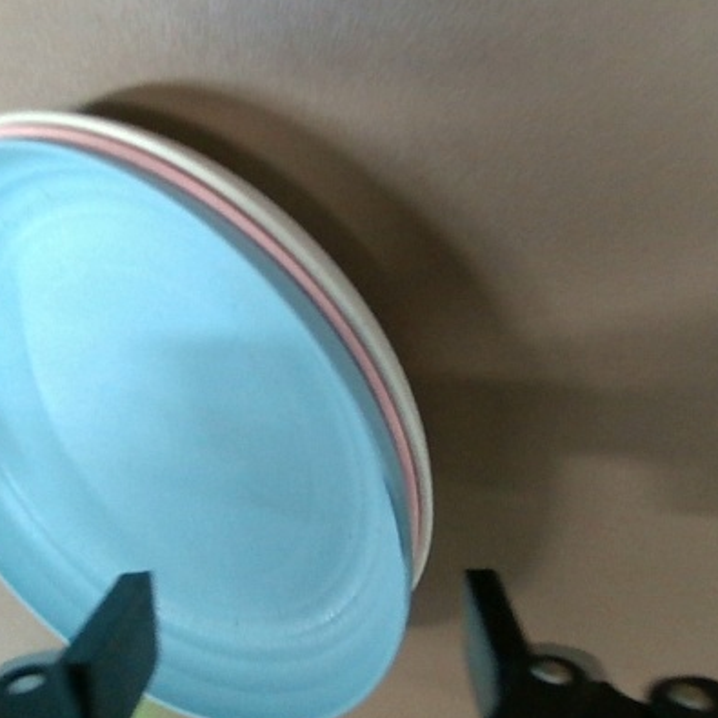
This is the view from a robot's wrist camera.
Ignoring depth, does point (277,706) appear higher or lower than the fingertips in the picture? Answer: Lower
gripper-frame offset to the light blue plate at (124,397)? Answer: 2.6 inches to the left, then 1.2 inches up, then 3.1 inches forward
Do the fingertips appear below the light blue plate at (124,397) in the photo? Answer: Yes
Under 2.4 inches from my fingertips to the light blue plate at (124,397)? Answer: No
